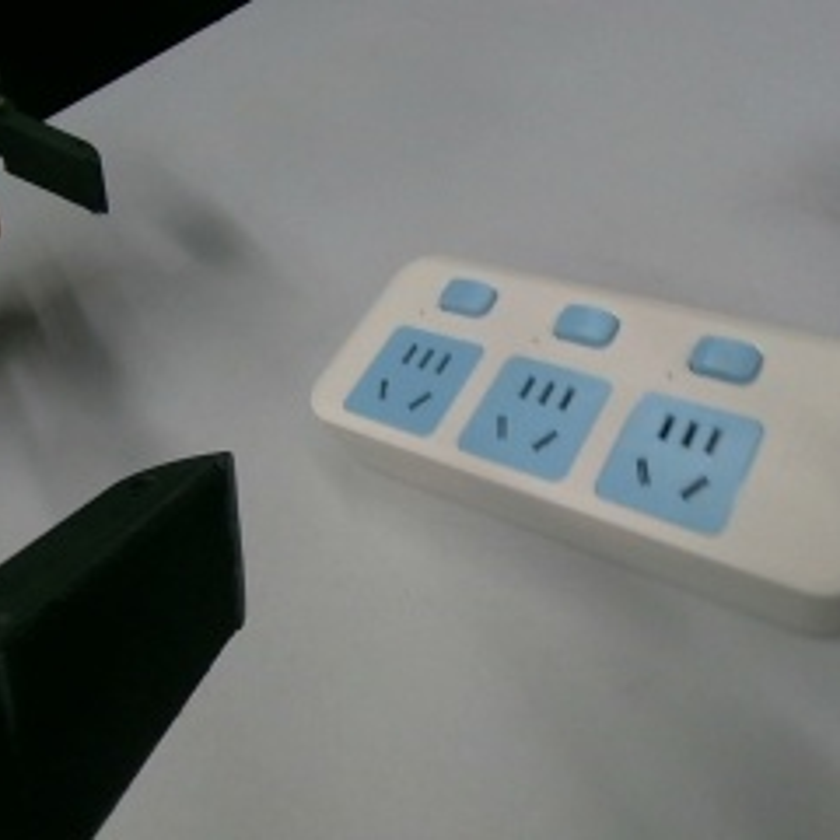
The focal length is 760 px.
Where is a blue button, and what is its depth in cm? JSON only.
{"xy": [726, 358], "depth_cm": 20.5}
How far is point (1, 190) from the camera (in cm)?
42.9
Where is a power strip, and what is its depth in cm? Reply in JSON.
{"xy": [684, 435], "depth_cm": 19.5}
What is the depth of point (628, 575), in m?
0.209
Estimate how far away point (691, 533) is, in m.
0.180
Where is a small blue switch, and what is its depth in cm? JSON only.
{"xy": [470, 299], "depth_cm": 24.1}
